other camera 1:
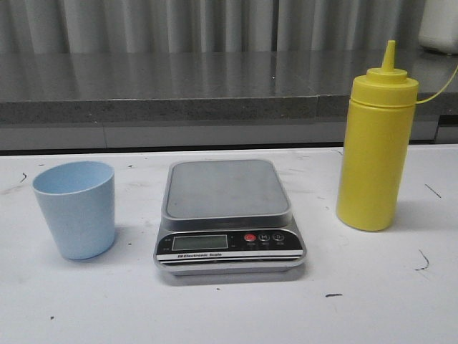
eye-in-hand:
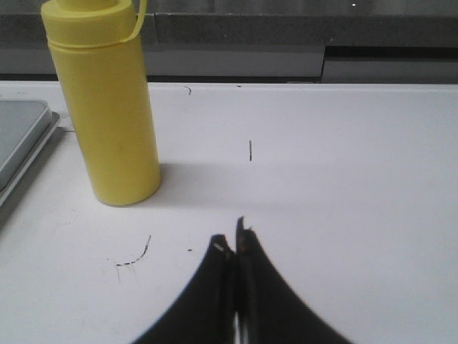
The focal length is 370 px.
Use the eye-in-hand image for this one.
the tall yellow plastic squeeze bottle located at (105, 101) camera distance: 26.2 centimetres
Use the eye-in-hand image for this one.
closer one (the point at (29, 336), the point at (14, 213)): the point at (29, 336)
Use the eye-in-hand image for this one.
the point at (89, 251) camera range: 29.0 centimetres
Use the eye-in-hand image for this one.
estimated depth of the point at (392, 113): 45.4 centimetres
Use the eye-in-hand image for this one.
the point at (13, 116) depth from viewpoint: 38.3 centimetres
